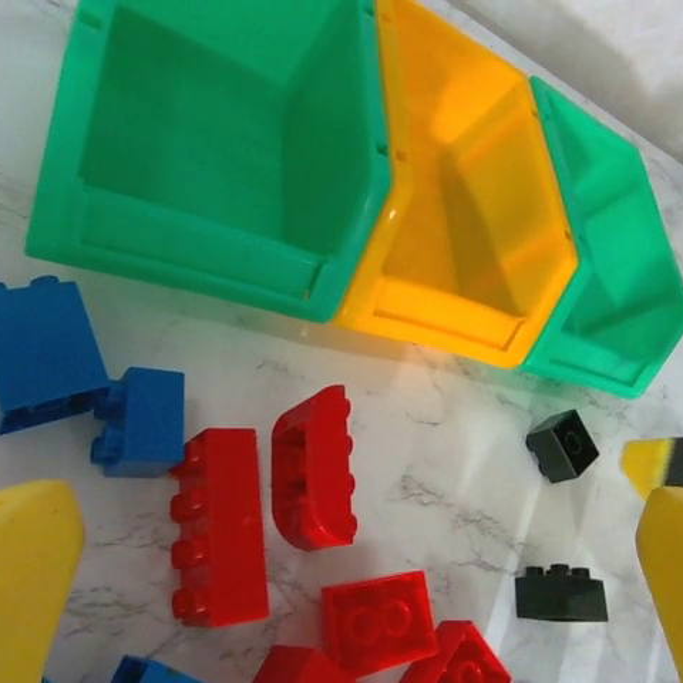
For the green bin at [218, 164], what's the left/right correction for the gripper?
=> 0.073 m to the left
side-to-side offset of the blue brick at [29, 335] from fingertips
=> 0.104 m to the left
How big is the sideways gap from the hand to the orange-yellow bin at [467, 263], and which way?
=> 0.065 m to the right
How far does the TCP still need to travel forward to reach the level of the blue brick at [29, 335]?
=> roughly 0.080 m
Along the approach direction, how far is the orange-yellow bin at [467, 263] past the fingertips?
=> roughly 0.257 m
